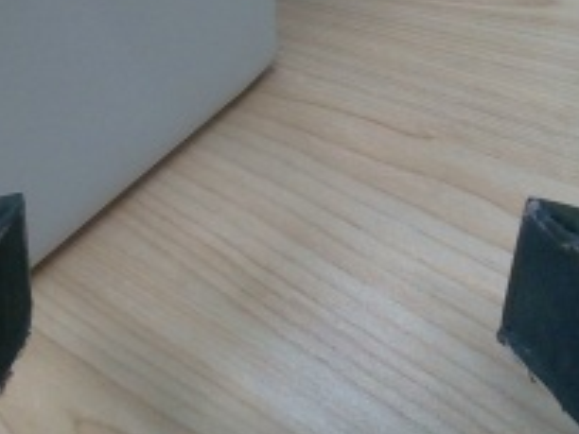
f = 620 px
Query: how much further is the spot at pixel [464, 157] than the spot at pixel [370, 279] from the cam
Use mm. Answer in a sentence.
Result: Relative to the camera, the spot at pixel [464, 157] is deeper than the spot at pixel [370, 279] by 29 millimeters.
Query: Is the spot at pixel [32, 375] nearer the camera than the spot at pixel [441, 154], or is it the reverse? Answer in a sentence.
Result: Out of the spot at pixel [32, 375] and the spot at pixel [441, 154], closest to the camera is the spot at pixel [32, 375].
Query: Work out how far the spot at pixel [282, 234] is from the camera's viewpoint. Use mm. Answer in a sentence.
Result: The spot at pixel [282, 234] lies at roughly 174 millimeters from the camera.
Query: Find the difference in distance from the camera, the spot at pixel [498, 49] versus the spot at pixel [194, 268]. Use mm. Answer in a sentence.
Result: The camera's distance to the spot at pixel [498, 49] is greater than its distance to the spot at pixel [194, 268] by 61 millimeters.
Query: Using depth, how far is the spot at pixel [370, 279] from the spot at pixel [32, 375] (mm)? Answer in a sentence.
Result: The real-world distance between the spot at pixel [370, 279] and the spot at pixel [32, 375] is approximately 88 millimeters.
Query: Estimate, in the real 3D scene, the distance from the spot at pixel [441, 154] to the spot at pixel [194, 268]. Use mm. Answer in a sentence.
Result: The 3D distance between the spot at pixel [441, 154] and the spot at pixel [194, 268] comes to 82 millimeters.
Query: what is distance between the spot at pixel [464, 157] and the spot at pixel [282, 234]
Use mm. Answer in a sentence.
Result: Between the spot at pixel [464, 157] and the spot at pixel [282, 234], the distance is 60 millimeters.
